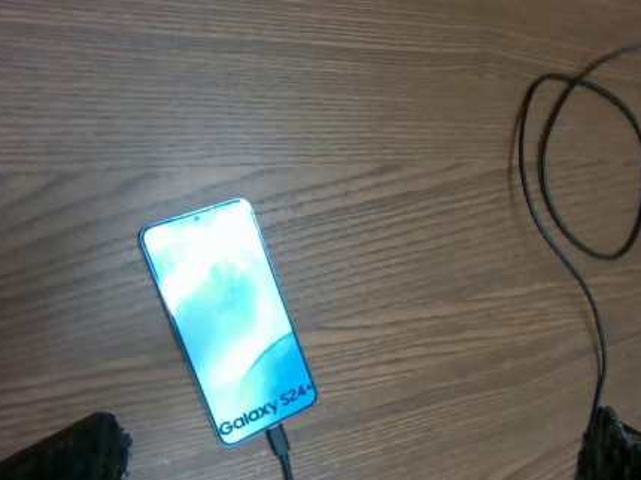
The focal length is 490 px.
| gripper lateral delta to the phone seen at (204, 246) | 0.103 m to the left |
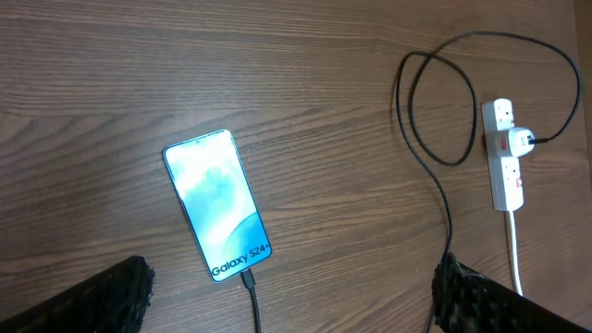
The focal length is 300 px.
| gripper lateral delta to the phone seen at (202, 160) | 0.102 m to the left |
